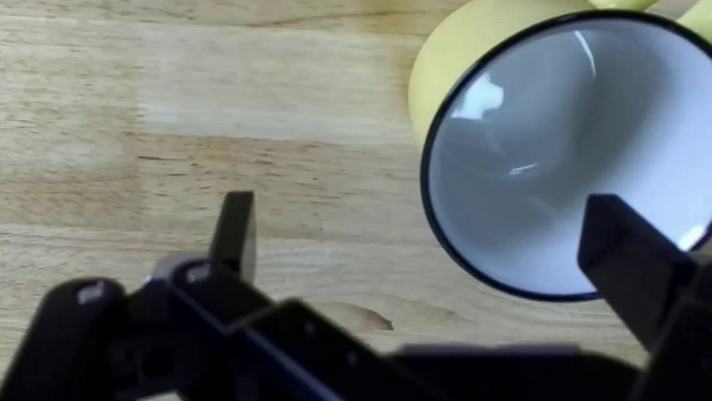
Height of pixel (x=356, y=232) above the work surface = 0.0 centimetres
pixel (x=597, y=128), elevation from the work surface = 1.6 centimetres
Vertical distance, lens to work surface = 25.5 centimetres
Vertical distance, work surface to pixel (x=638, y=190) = 5.5 centimetres
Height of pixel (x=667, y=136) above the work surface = 5.6 centimetres
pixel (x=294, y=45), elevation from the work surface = 0.0 centimetres
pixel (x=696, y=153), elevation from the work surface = 7.1 centimetres
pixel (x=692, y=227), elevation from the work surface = 8.3 centimetres
